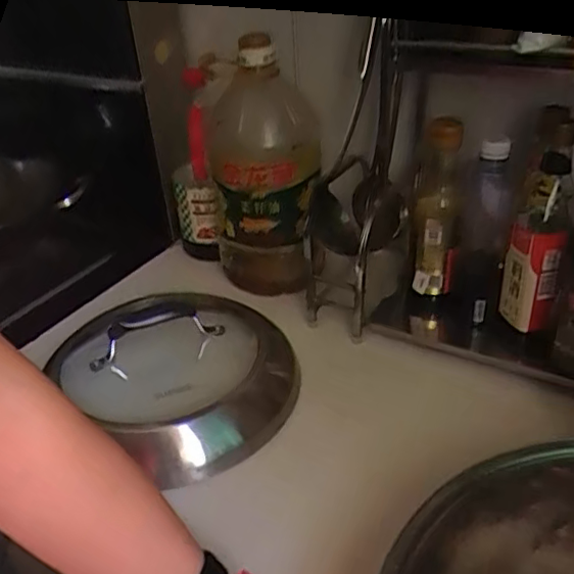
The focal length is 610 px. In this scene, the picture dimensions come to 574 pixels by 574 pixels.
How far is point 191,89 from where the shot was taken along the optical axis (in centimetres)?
86.5

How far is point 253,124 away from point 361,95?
13.4cm

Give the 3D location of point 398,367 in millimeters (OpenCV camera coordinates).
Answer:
(142, 102, 776)

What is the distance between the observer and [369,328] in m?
0.80

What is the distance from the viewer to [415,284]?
78.4cm

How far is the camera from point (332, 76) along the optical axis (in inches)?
28.88

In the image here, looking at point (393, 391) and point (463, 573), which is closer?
point (463, 573)

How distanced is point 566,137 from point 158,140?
0.58 m

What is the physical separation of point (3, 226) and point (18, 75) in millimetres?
228

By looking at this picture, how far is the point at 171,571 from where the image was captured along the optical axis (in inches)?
14.73

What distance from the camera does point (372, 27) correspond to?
66.1 centimetres

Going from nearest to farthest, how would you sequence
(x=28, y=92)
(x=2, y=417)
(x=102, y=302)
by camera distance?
1. (x=2, y=417)
2. (x=28, y=92)
3. (x=102, y=302)

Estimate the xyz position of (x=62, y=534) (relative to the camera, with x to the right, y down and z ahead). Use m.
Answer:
(-0.128, 0.141, 0.347)

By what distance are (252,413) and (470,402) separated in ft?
0.86

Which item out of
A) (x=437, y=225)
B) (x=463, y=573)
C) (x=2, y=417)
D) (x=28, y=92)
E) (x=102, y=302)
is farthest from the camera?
(x=102, y=302)

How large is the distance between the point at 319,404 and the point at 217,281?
1.032ft

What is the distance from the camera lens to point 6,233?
94.7cm

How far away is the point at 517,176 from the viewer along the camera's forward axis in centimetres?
69.3

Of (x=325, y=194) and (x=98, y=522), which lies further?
(x=325, y=194)

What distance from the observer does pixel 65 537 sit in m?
0.35

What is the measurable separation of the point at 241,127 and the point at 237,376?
31.4cm

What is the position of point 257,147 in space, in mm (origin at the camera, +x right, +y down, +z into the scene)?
(-36, -171, 748)
